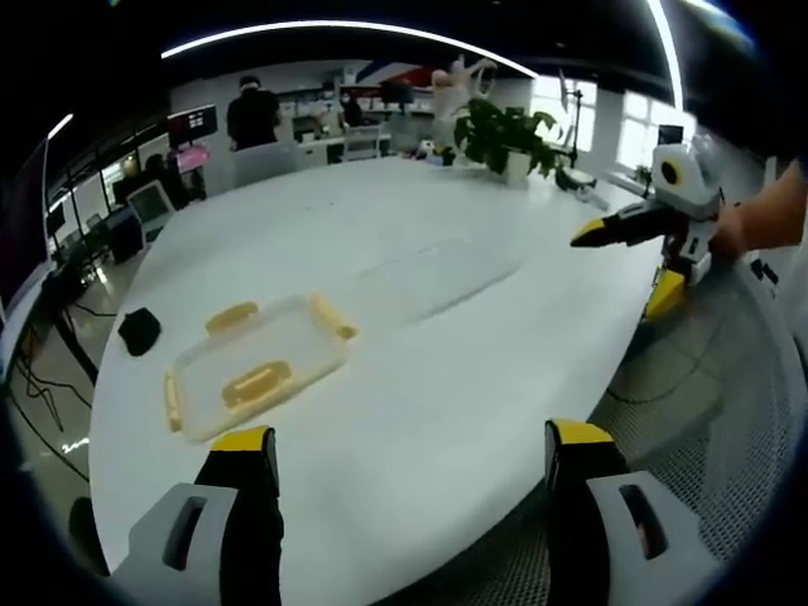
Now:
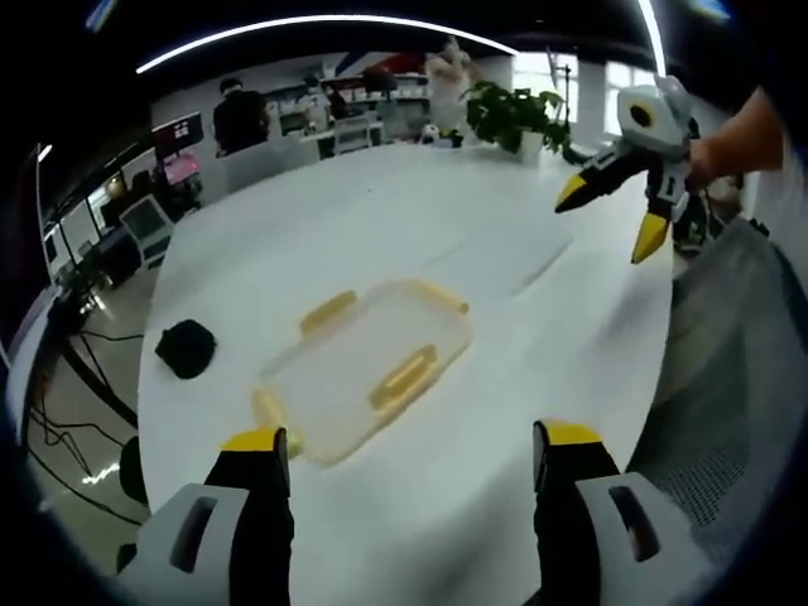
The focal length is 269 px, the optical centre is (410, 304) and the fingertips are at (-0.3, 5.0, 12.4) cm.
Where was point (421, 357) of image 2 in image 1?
[268, 370]
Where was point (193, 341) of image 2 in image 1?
[144, 326]
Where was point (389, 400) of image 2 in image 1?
[241, 402]
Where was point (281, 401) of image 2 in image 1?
[183, 386]
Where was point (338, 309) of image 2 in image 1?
[241, 317]
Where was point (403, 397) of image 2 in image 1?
[256, 401]
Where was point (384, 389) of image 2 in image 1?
[233, 390]
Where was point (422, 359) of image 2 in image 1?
[269, 371]
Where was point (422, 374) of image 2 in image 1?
[275, 385]
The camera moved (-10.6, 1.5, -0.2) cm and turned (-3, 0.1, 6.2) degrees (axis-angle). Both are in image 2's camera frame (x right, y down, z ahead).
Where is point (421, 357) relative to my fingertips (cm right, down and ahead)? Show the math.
Same point in image 1: (268, 370)
Lens distortion: too large to triangulate
Estimated depth ~ 17.8 cm
Right of the camera = (x - centre x) * depth / focal length = (421 - 410) * 17.8 / 269 = 0.7 cm
Down from the camera = (y - centre y) * depth / focal length = (357 - 304) * 17.8 / 269 = 3.5 cm
From the fingertips = (right, down, depth) - fingertips = (0.7, 3.5, 17.8) - (-0.3, 5.0, 12.4) = (1.0, -1.5, 5.4) cm
Between the fingers? no
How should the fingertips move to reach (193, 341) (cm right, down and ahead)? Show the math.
Same point in image 1: (144, 326)
Lens distortion: too large to triangulate
Estimated depth ~ 21.2 cm
Right of the camera ~ -22.8 cm
Down from the camera ~ 3.9 cm
From the fingertips = (right, down, depth) - fingertips = (-22.8, 3.9, 21.2) - (-0.3, 5.0, 12.4) = (-22.5, -1.1, 8.8) cm
Between the fingers? no
